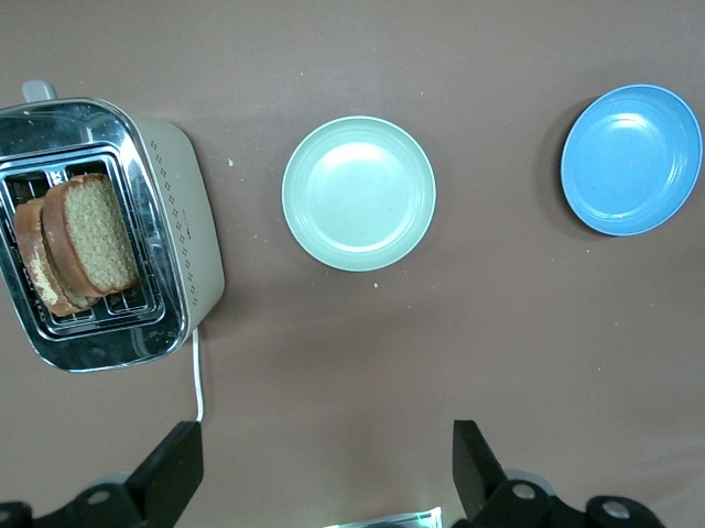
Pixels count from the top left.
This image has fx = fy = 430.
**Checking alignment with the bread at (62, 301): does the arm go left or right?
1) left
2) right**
1

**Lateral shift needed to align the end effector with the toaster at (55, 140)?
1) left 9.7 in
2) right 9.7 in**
1

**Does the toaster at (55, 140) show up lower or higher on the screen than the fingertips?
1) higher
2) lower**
1

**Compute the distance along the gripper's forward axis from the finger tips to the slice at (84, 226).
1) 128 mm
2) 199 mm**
2

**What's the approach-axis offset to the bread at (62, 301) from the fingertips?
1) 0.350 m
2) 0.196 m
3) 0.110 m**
2

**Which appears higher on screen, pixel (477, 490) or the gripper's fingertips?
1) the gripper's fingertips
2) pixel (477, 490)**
1

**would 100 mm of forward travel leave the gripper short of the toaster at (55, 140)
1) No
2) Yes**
2

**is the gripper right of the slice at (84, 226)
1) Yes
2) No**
1

